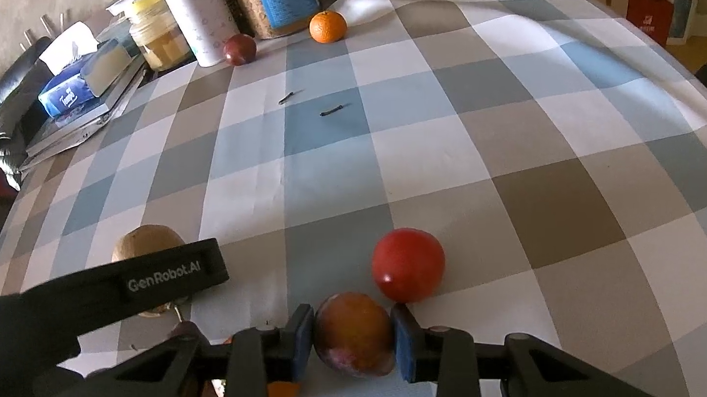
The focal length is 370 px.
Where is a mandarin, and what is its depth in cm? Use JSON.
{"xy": [328, 27], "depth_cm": 32.8}
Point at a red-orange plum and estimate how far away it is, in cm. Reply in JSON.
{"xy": [353, 335], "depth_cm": 11.9}
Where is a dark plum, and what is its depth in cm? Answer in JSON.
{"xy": [239, 50], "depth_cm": 34.4}
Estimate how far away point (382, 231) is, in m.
0.20
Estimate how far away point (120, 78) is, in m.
0.44
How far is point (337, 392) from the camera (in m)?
0.16
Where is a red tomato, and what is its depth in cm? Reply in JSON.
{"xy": [409, 264], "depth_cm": 15.5}
